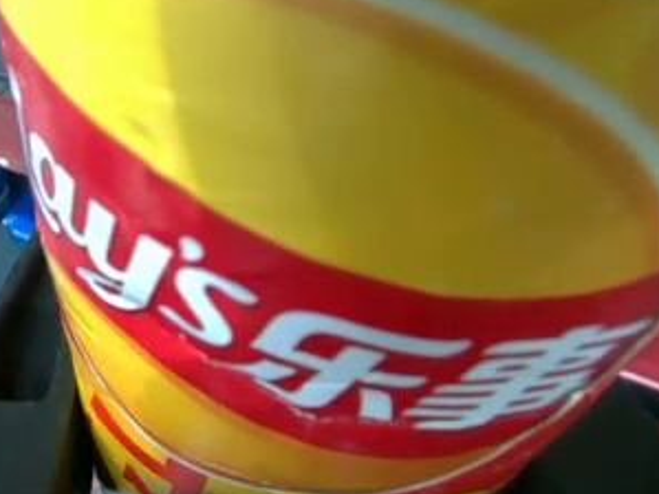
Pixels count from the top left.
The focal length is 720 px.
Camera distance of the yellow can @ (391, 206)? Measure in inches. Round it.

2 in

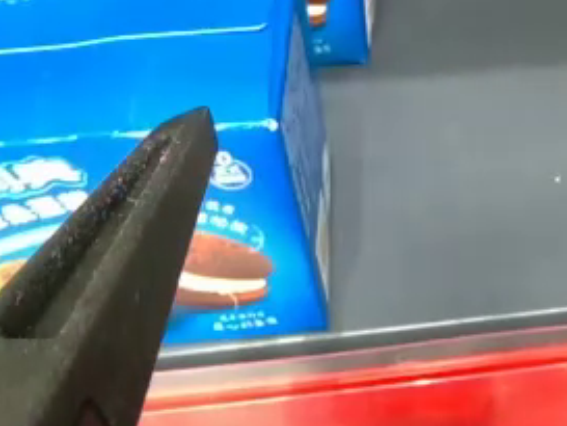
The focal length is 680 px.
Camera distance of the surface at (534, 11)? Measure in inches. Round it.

11 in

